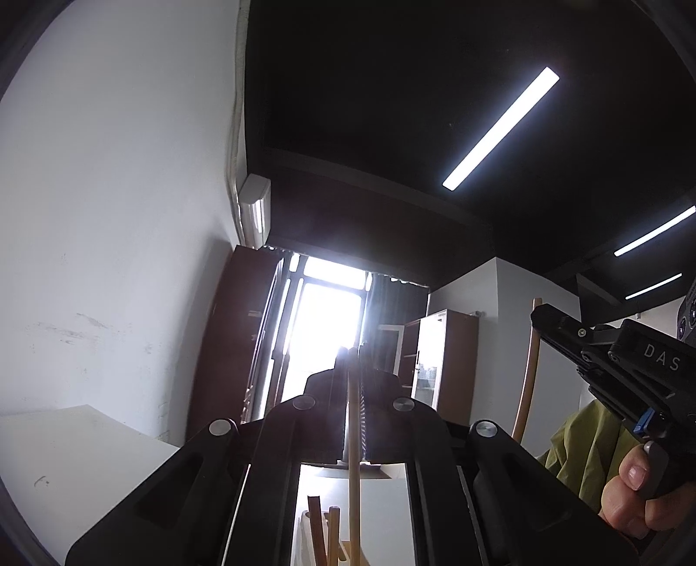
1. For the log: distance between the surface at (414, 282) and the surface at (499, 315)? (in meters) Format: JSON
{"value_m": 1.414}
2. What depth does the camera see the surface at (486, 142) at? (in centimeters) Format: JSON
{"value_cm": 125.7}
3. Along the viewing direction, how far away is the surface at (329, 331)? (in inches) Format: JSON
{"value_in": 127.0}
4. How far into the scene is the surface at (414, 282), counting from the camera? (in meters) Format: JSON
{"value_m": 3.392}
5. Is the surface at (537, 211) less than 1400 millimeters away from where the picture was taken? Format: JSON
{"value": false}
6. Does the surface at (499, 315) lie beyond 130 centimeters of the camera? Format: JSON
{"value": true}
